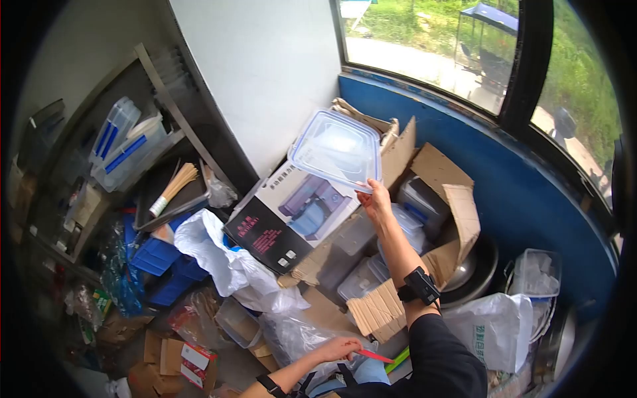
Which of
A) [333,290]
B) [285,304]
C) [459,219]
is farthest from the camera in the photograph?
[333,290]

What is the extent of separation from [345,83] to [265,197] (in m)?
0.858

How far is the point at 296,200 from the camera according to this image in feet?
2.390

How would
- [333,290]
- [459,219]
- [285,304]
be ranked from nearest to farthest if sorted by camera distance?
[459,219], [285,304], [333,290]

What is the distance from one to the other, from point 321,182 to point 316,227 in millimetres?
174

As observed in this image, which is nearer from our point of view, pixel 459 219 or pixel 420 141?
pixel 459 219

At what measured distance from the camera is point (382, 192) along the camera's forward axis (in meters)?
0.451

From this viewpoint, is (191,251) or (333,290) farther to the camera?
(333,290)

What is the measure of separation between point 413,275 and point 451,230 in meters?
0.875

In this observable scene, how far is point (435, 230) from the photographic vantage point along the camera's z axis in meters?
0.941

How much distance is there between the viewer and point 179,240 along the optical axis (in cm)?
66.4

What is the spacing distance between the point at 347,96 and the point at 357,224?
2.546 feet

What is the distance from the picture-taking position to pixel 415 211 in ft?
3.324

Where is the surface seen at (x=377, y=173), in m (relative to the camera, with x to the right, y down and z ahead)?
(0.165, -0.037, 0.544)

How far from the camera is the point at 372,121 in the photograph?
3.130ft

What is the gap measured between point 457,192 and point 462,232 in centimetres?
19.0

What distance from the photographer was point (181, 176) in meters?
0.783

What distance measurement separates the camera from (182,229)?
0.679 meters

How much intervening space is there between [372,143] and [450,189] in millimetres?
377

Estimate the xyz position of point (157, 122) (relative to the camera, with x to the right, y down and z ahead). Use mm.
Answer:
(-678, -278, 634)

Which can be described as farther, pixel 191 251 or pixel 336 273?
pixel 336 273

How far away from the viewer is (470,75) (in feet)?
4.467

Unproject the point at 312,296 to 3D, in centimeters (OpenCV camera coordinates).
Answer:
(-3.0, 62.5, 105.7)
